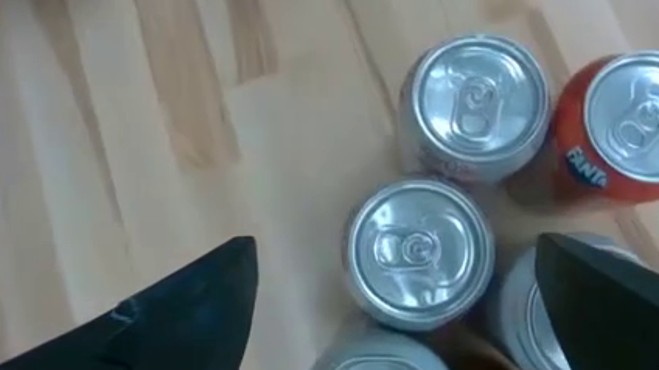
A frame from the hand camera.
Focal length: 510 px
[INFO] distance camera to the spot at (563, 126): 20.5 cm.
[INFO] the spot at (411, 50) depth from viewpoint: 33.2 cm.
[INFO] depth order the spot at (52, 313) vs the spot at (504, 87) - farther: The spot at (52, 313).
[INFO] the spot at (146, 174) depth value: 33.9 cm.
